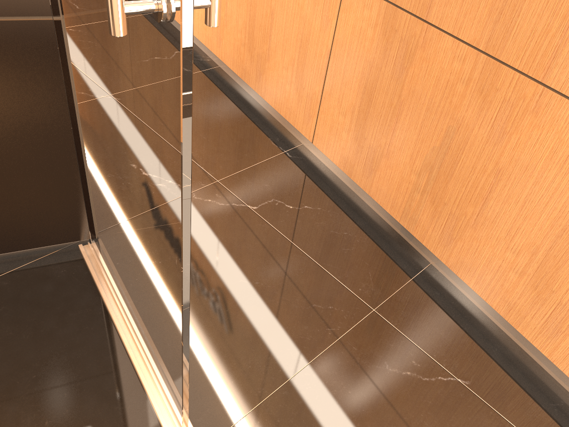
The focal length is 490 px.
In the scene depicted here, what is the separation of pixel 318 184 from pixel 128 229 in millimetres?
1361

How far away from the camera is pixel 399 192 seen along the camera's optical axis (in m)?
2.16

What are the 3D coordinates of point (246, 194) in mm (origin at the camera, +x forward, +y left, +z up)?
(2389, 185, 90)

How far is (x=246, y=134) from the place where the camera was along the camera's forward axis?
2791 mm

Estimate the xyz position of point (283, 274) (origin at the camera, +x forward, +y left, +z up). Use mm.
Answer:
(2038, 3, -252)

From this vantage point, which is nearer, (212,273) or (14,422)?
(14,422)

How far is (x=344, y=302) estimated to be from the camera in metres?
1.97

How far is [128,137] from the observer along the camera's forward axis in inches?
41.9

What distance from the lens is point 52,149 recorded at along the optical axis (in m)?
1.65

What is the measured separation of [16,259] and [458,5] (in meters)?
1.87

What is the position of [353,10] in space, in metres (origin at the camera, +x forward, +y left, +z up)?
(2.09, -0.29, 0.86)

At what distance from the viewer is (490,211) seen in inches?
70.7

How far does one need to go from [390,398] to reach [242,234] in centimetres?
92

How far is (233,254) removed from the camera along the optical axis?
2.08 meters

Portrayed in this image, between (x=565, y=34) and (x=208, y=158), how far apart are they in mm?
1686

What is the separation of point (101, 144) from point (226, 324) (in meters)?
0.82

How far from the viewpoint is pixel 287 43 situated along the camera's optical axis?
2.56 metres

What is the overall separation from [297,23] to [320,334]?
59.8 inches

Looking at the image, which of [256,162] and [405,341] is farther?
[256,162]

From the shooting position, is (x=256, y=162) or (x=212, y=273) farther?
(x=256, y=162)

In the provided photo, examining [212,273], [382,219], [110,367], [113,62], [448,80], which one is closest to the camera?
[113,62]

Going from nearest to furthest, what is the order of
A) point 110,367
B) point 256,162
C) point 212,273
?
point 110,367, point 212,273, point 256,162

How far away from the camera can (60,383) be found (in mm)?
1563
